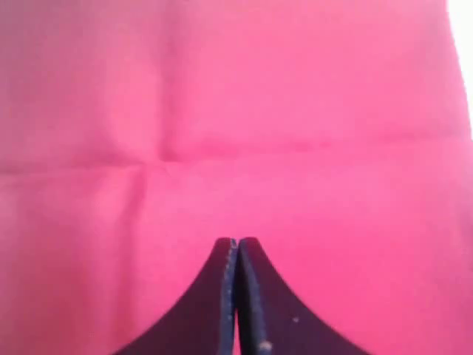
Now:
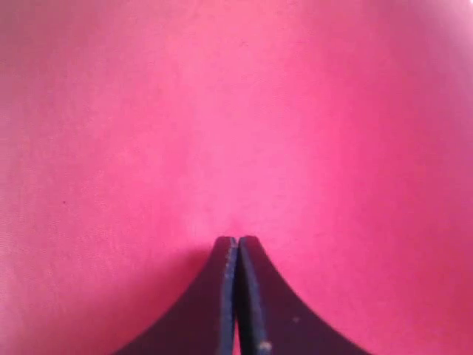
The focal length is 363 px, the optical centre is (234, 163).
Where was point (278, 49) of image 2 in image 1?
[264, 12]
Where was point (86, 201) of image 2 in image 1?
[143, 68]
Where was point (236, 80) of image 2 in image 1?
[238, 22]
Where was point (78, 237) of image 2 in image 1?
[137, 88]
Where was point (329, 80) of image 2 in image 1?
[290, 37]
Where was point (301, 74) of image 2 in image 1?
[276, 30]
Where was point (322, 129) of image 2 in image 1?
[284, 63]
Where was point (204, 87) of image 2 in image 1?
[219, 21]
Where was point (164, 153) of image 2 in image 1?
[193, 52]
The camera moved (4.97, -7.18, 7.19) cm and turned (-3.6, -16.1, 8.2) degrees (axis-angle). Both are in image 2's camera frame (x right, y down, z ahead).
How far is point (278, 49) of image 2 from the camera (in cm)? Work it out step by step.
Same point in image 1: (264, 12)
Lens distortion: small
With the camera's turn undone = (264, 12) rotated by (3.6, 16.1, -8.2) degrees = (348, -36)
Disparity in y = -36 - 49 = -85 px
Pixels from centre = -36 - 163 = -199 px
Depth = (focal length × move down - pixels from centre × move ahead) / disparity = (363 × (-7.18) - (-199) × 7.19) / (-85) = (-2606.34 - (-1430.81)) / (-85) = -1175.53 / (-85) = 13.8 cm
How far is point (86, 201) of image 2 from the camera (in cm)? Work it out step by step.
Same point in image 1: (143, 68)
Lens distortion: small
With the camera's turn undone = (143, 68) rotated by (3.6, 16.1, -8.2) degrees = (232, 54)
Disparity in y = 54 - 201 = -147 px
Pixels from centre = 54 - 163 = -109 px
Depth = (focal length × move down - pixels from centre × move ahead) / disparity = (363 × (-7.18) - (-109) × 7.19) / (-147) = (-2606.34 - (-783.71)) / (-147) = -1822.63 / (-147) = 12.4 cm
